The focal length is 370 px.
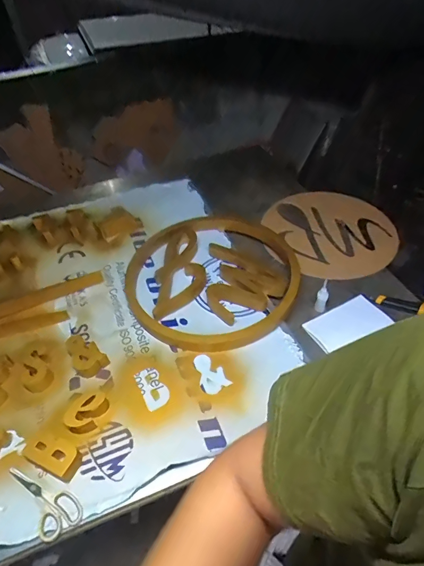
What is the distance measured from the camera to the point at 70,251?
47.06 inches

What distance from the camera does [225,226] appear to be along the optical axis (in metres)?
1.210

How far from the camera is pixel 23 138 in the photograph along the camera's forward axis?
71.48 inches

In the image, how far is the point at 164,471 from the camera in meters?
0.718

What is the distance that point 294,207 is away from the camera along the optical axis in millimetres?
1330

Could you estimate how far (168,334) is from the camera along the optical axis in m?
0.906

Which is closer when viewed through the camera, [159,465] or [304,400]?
[304,400]

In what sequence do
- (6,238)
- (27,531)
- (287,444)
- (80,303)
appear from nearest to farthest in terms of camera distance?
1. (287,444)
2. (27,531)
3. (80,303)
4. (6,238)

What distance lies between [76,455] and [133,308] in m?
0.382

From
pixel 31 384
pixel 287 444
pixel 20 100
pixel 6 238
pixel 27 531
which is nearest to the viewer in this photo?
pixel 287 444

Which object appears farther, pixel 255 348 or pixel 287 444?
pixel 255 348

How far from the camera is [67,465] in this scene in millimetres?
713

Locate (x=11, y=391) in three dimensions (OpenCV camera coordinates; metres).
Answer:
(-0.472, 0.255, 0.861)

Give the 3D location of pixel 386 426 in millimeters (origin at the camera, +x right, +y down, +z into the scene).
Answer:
(94, 78, 198)

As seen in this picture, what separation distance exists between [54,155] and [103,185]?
596 mm

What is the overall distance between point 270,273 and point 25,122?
1500mm

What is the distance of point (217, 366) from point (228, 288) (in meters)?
0.223

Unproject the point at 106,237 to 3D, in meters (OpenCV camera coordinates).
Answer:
(-0.360, -0.154, 1.240)

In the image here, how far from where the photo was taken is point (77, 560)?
122.7 cm

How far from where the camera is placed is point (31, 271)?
1132mm

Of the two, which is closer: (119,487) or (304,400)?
(304,400)

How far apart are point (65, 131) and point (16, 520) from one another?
1713 millimetres

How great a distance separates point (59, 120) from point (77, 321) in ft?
4.155
